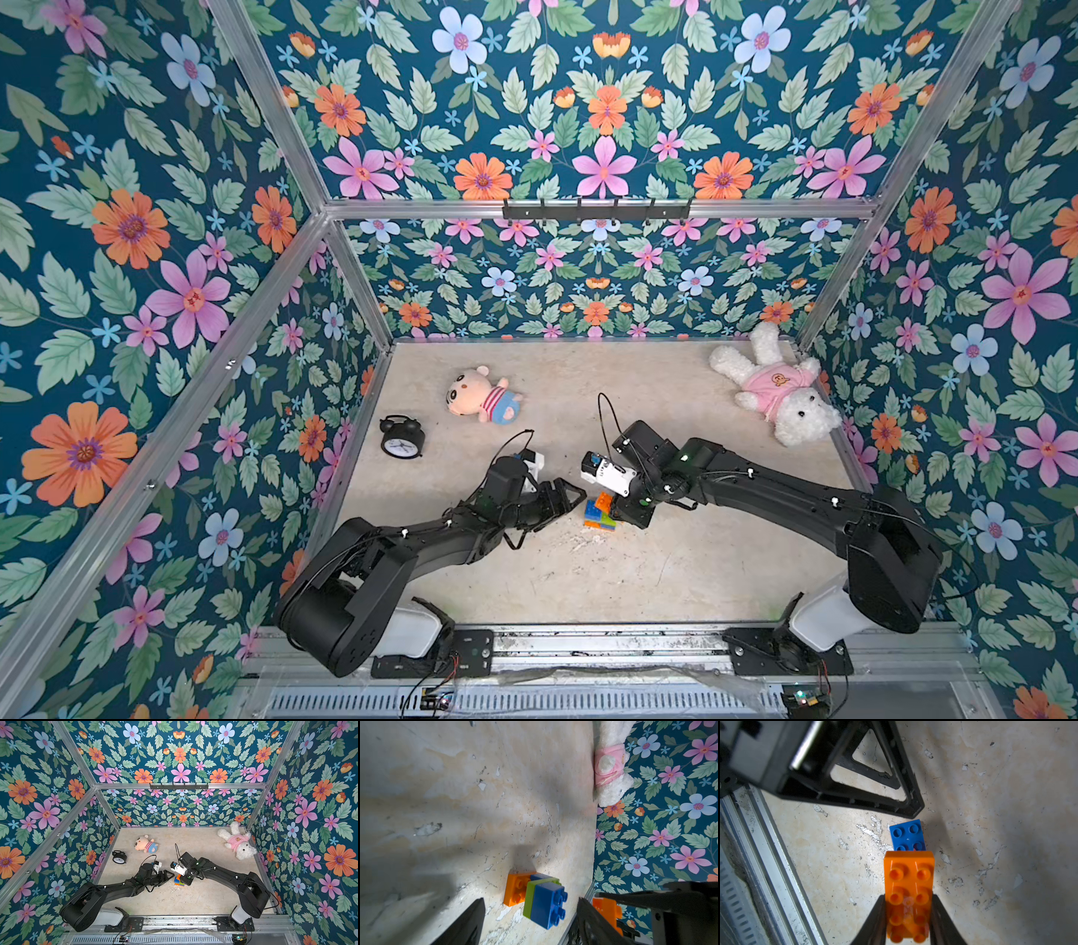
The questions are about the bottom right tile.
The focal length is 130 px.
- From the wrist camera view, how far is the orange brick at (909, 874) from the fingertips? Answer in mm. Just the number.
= 31
